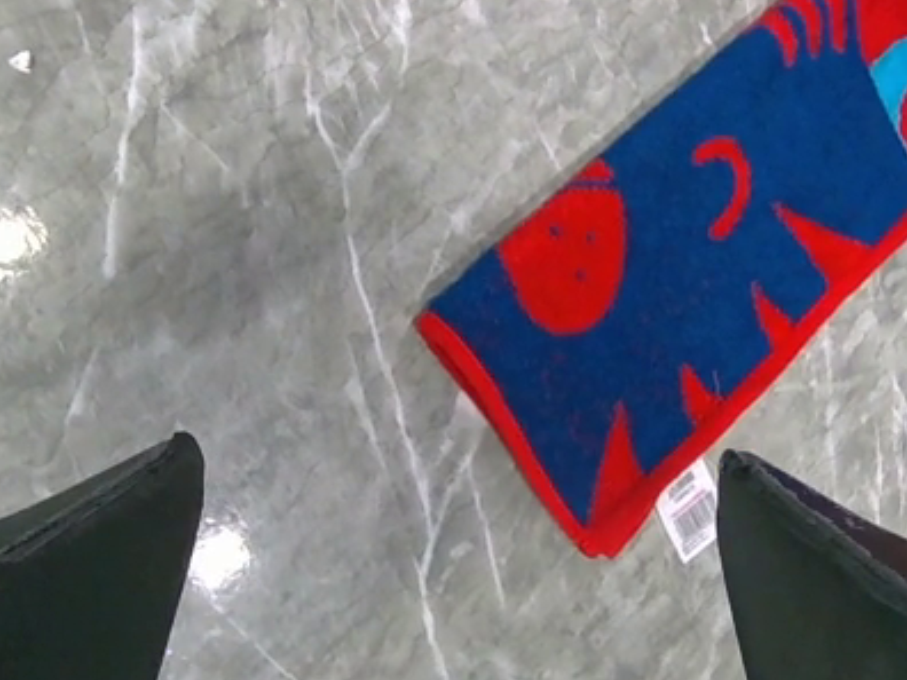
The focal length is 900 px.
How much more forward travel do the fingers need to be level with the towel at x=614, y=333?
15.2 cm
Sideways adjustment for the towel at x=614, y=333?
5.2 cm to the right
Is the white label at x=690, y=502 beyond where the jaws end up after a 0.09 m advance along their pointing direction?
yep
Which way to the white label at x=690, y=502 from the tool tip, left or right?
right
